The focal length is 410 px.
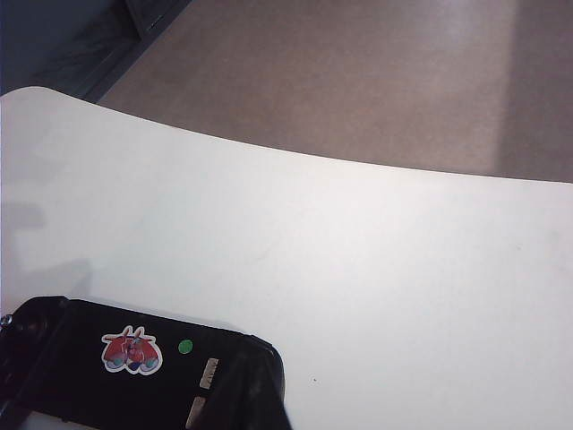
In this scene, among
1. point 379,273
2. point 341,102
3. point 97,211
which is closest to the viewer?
point 379,273

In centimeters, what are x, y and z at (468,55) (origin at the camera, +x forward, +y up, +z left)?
(158.1, 61.2, -68.4)

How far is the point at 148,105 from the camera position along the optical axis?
1520 mm

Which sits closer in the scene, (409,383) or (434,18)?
(409,383)

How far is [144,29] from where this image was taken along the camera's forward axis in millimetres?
1660

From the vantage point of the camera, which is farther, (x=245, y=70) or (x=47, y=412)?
(x=245, y=70)

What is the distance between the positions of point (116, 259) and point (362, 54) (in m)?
1.48

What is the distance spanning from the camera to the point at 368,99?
1.47 m

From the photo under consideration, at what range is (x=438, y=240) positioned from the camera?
35.7cm

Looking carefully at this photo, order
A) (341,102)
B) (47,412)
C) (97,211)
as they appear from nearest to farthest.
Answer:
(47,412) < (97,211) < (341,102)

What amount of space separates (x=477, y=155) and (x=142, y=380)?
4.216 feet

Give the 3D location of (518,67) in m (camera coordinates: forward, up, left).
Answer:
(1.523, 0.544, -0.846)

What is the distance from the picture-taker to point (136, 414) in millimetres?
265

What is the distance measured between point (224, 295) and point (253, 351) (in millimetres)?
76

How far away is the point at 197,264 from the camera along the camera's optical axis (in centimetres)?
36.4

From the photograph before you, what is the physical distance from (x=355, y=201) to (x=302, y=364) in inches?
6.26

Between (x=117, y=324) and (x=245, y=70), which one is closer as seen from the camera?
(x=117, y=324)

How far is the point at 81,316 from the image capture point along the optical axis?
12.08 inches

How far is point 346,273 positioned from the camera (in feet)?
1.14

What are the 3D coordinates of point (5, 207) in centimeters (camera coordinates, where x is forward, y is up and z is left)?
(42.3, 0.7, 29.6)

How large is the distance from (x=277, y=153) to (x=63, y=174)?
0.23 meters

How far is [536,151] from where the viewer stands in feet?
4.28

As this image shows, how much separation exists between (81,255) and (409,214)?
12.04 inches
